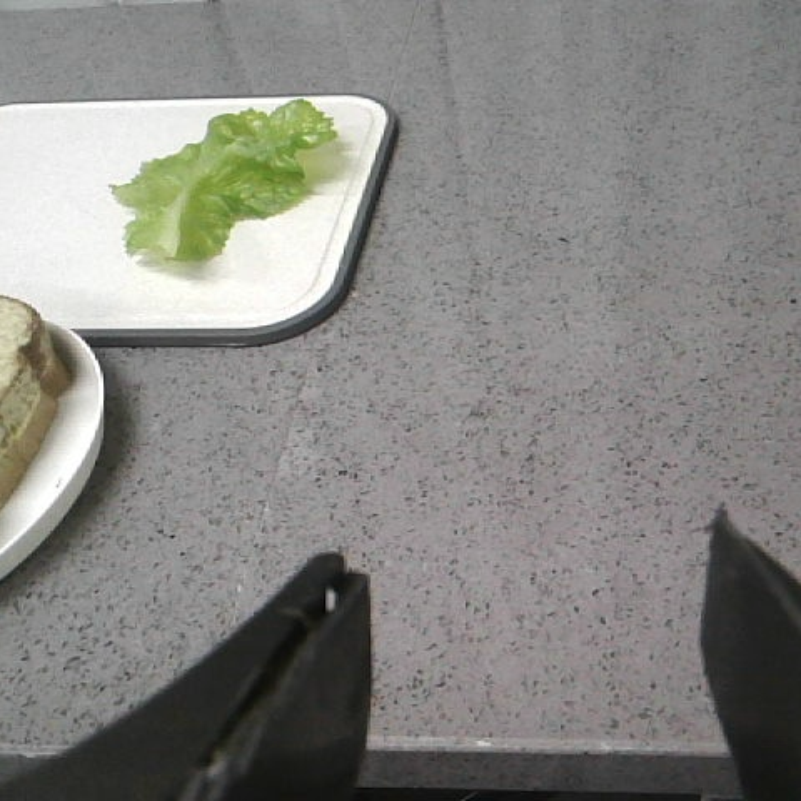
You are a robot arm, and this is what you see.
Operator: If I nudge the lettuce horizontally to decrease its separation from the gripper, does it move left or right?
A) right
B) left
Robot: A
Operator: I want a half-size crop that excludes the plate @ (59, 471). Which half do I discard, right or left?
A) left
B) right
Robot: A
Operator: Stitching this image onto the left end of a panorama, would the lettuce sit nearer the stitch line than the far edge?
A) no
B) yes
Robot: A
